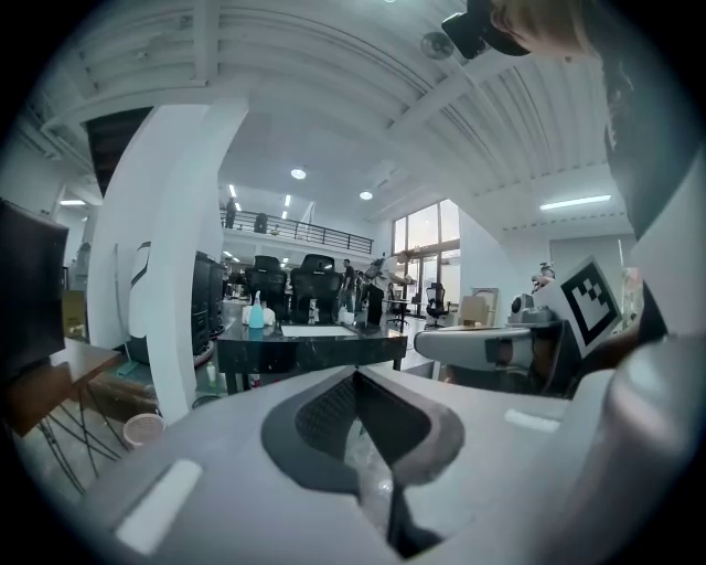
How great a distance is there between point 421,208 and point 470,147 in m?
5.04

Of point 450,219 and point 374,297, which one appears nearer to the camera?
point 374,297

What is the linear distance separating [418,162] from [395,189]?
14.748ft

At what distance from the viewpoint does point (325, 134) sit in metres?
3.66

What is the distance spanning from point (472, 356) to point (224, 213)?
309.06 inches

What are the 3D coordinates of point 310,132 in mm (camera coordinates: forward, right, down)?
(3627, -1223, -4180)

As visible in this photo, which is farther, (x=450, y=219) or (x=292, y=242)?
(x=292, y=242)

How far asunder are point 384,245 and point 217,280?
6.92 meters

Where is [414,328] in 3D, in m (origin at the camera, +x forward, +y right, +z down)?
(4.108, 1.553, 1.189)

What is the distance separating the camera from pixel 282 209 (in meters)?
7.04

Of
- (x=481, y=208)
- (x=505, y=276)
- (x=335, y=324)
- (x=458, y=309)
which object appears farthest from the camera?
(x=458, y=309)

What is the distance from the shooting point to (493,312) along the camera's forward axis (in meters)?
3.31

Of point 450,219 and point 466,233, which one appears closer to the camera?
point 466,233

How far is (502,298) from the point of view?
319.8cm

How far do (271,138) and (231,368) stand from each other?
599.3cm

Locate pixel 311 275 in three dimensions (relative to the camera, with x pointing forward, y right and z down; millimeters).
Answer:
(1548, -406, -70)

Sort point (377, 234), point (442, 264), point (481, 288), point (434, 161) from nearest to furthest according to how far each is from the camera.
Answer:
1. point (434, 161)
2. point (481, 288)
3. point (442, 264)
4. point (377, 234)

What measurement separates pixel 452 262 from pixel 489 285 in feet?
4.96

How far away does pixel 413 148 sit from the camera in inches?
60.83

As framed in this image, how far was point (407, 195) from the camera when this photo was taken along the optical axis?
5.51m

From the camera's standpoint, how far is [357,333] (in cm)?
98.1

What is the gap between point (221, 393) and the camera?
902mm

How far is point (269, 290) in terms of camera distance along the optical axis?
177.8 cm
